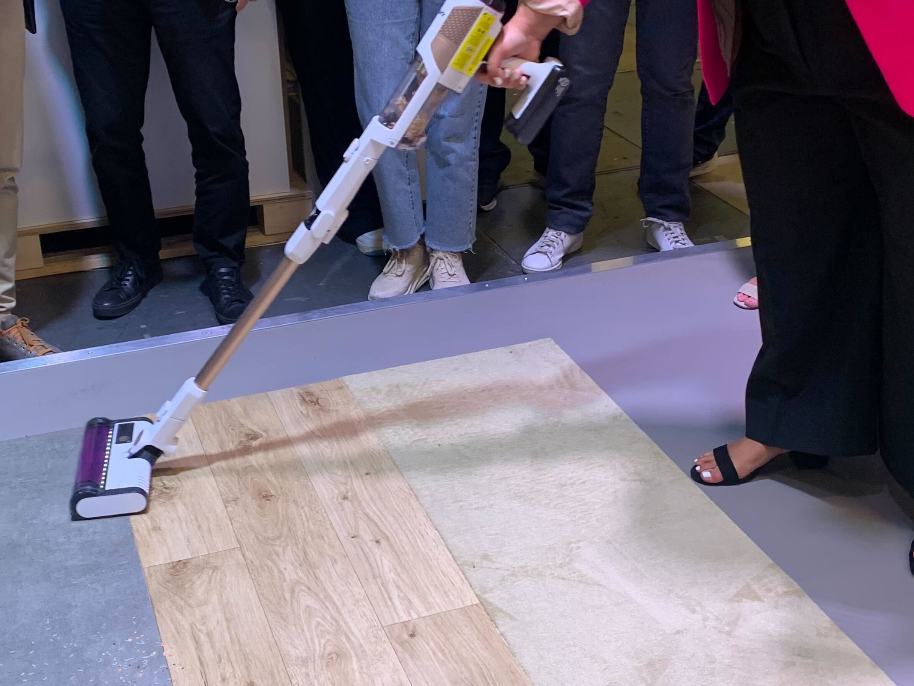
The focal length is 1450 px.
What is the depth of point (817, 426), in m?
2.226
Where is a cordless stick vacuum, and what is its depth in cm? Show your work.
Pixel: (393, 127)
Edge pixels: (72, 514), (504, 3)
Size in pixels = √((504 - 72)² + (514 - 3)²) = 669 px
Physical size ≈ 98.0 cm
Depth = focal length × physical size / size in pixels = 1450 × 98.0 / 669 = 212.4 cm
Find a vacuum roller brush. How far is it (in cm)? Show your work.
Pixel: (112, 469)
Edge pixels: (99, 516), (127, 419)
Size in pixels = √((127 - 99)² + (516 - 419)²) = 101 px
Physical size ≈ 15.8 cm
Depth = focal length × physical size / size in pixels = 1450 × 15.8 / 101 = 226.8 cm
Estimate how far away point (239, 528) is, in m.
2.199
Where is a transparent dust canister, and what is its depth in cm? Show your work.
Pixel: (405, 101)
Edge pixels: (403, 149), (423, 58)
Size in pixels = √((423 - 403)² + (149 - 58)²) = 93 px
Physical size ≈ 13.5 cm
Depth = focal length × physical size / size in pixels = 1450 × 13.5 / 93 = 210.5 cm
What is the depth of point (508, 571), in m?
2.104
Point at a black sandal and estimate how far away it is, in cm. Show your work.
Pixel: (735, 473)
Edge pixels: (692, 473), (828, 458)
Size in pixels = √((828 - 692)² + (473 - 458)²) = 137 px
Physical size ≈ 21.8 cm
Depth = focal length × physical size / size in pixels = 1450 × 21.8 / 137 = 230.7 cm
